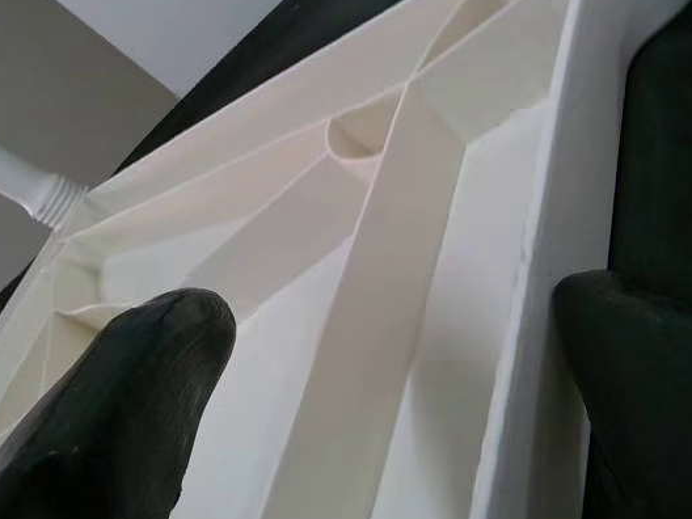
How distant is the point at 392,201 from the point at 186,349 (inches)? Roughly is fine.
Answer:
3
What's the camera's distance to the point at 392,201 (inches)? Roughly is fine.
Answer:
5
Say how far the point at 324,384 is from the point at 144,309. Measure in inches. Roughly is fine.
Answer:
2
